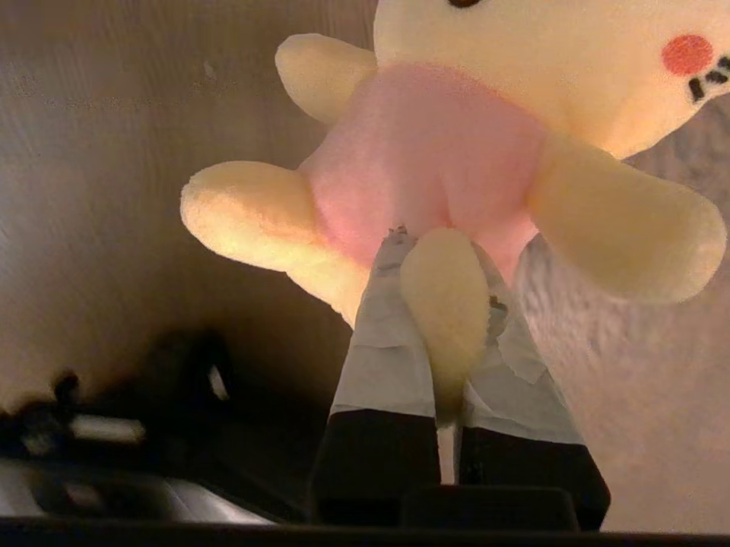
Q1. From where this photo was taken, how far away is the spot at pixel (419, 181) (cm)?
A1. 12.1 centimetres

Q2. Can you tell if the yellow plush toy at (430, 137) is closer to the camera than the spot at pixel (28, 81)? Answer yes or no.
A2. yes

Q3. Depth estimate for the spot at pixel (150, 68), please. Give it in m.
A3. 0.499 metres

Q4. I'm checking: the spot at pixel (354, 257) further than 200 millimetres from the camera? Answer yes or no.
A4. no

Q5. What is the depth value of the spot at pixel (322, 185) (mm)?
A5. 139 millimetres

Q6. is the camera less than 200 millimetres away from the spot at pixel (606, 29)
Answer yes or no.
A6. yes

